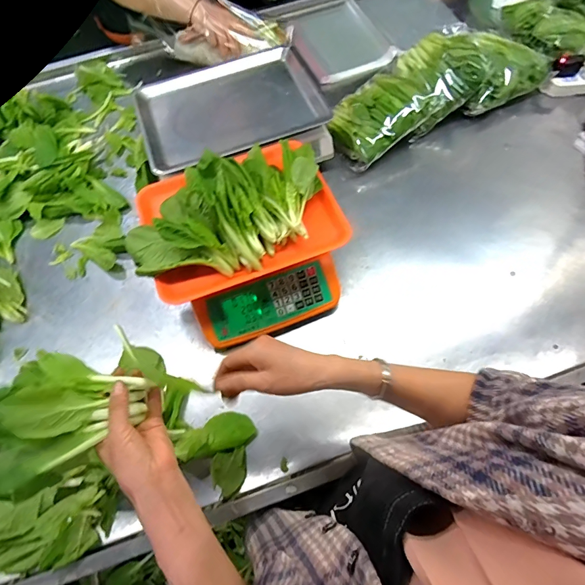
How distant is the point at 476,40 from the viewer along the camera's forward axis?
777mm

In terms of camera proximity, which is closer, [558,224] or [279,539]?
[279,539]

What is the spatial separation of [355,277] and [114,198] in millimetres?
502

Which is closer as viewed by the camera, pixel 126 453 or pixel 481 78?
pixel 126 453

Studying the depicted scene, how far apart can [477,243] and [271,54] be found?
0.562m

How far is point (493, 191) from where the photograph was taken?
0.731m

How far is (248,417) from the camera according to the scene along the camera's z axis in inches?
22.65

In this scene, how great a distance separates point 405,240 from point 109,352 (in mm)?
555

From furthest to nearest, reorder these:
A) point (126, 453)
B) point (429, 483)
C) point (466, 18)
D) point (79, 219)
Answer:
1. point (466, 18)
2. point (79, 219)
3. point (126, 453)
4. point (429, 483)

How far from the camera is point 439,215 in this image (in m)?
0.717

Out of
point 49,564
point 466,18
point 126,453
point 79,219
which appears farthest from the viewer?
point 466,18

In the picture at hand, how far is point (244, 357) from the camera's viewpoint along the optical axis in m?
0.407

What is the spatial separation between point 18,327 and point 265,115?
0.594m

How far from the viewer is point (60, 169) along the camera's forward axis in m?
0.747

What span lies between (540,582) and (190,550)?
29.9 centimetres

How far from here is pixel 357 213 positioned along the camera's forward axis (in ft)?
2.416

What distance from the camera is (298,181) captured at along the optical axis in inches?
21.34

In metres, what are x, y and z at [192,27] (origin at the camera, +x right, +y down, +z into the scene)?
(-0.220, -0.587, 0.832)

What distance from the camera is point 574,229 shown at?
671mm

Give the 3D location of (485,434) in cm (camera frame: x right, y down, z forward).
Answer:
(15.0, 11.0, 29.2)

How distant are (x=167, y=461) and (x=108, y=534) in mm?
242

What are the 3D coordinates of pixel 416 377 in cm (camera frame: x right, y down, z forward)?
(13.7, 9.4, 41.5)

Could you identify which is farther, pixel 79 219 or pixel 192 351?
pixel 79 219
